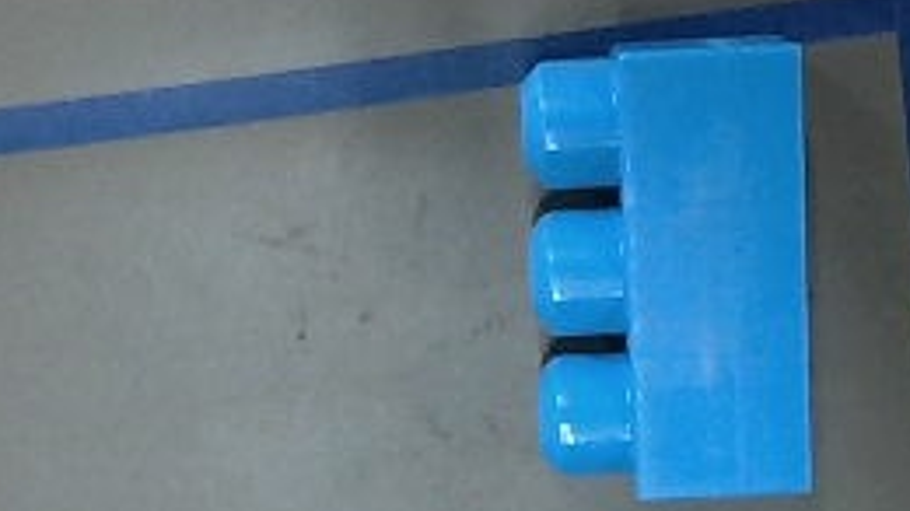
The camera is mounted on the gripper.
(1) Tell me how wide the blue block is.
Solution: Edge to edge, the blue block spans 2.3 in.
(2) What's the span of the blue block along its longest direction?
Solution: The maximum extent of the blue block is roughly 3.7 in.
